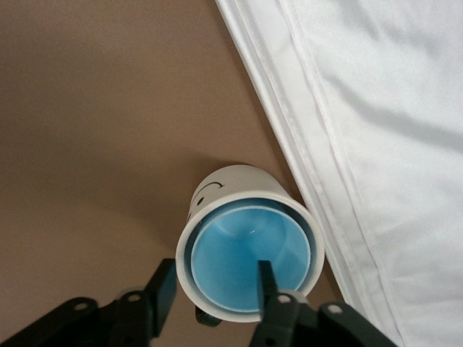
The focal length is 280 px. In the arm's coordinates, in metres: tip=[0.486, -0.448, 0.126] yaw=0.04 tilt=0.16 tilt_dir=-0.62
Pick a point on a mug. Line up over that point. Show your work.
Mug: pixel (231, 181)
Where the gripper would land: (208, 217)
Gap right in the picture ≈ 0.015 m
Gap up in the picture ≈ 0.052 m
Picture right, in the arm's axes = (cos(yaw), sin(yaw)) = (cos(0.04), sin(0.04)) = (0.999, 0.040)
Picture up, in the arm's axes = (-sin(yaw), cos(yaw)) = (-0.040, 0.999)
Move = gap right · picture right + gap up · picture up = 0.015 · (0.999, 0.040) + 0.052 · (-0.040, 0.999) = (0.013, 0.053) m
Target = tip + move = (0.486, -0.448) + (0.013, 0.053) = (0.499, -0.395) m
Length of the move = √(0.013² + 0.053²) = 0.055 m
Lined up to begin with (within 0.02 m)? 0.055 ≥ 0.02, so no
